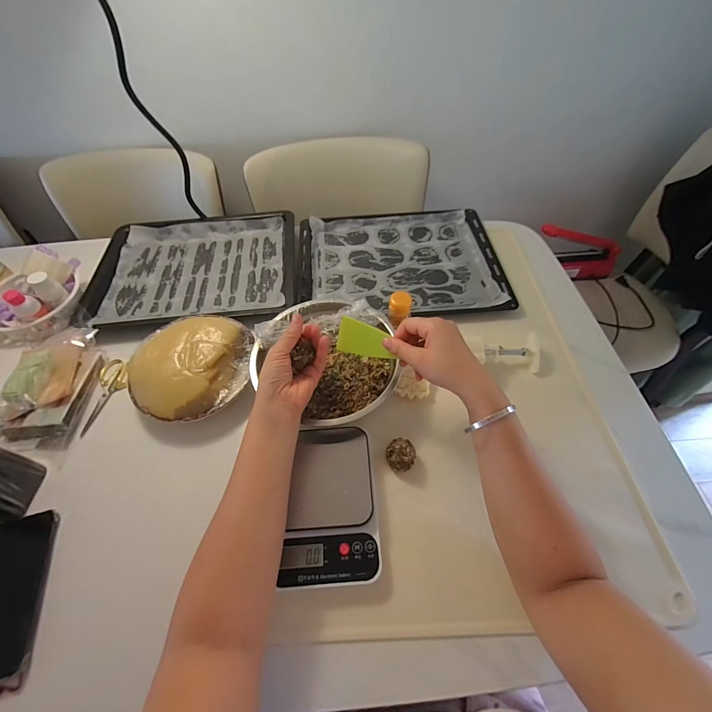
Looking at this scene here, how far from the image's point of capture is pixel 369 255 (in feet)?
2.303

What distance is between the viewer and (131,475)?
0.503 meters

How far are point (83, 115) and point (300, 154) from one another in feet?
3.242

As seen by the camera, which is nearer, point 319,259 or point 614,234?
point 319,259

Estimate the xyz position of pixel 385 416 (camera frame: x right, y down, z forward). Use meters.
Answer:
(0.043, 0.088, 0.492)

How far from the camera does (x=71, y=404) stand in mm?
497

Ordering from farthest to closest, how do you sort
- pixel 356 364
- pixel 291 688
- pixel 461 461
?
1. pixel 356 364
2. pixel 461 461
3. pixel 291 688

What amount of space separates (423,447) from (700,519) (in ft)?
1.103

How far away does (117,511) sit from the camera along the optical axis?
0.476m

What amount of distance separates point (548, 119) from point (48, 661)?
1776 mm

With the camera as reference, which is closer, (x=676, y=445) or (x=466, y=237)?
(x=466, y=237)

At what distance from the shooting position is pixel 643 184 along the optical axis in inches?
45.80

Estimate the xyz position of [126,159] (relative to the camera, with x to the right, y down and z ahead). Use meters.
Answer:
(-0.659, -0.565, 0.958)

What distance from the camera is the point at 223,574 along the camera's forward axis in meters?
0.305

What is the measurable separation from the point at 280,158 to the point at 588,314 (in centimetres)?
72.4

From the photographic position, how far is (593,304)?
95.3 centimetres

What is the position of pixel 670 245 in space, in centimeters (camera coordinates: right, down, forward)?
(87.9, -30.8, 93.4)

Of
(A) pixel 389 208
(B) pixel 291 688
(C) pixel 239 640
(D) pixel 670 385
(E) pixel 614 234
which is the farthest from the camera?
(E) pixel 614 234

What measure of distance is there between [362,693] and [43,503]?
0.464 meters

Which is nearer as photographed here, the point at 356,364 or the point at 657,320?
the point at 356,364

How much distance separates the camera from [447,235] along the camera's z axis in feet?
2.398

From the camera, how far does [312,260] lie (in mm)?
682

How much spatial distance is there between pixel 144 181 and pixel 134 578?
105.4cm
